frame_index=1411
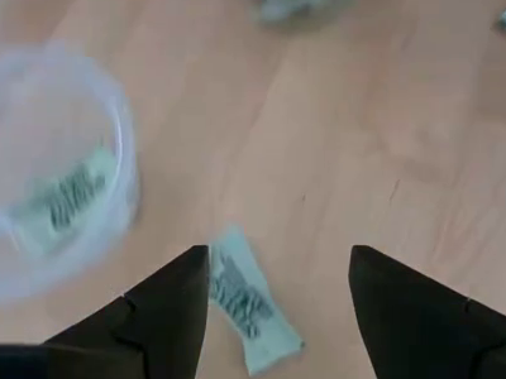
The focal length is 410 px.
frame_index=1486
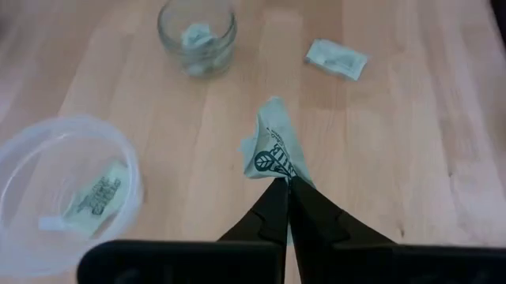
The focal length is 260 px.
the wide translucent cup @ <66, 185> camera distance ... 0.216 meters.
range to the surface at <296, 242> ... 0.084 meters.
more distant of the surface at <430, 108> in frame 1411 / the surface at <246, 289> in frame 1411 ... The surface at <430, 108> in frame 1411.
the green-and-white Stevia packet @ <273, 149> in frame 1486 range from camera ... 0.108 meters.
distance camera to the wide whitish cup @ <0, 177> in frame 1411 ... 0.207 meters.
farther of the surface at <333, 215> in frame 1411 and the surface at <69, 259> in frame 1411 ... The surface at <333, 215> in frame 1411.
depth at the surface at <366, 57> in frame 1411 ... 0.221 meters.
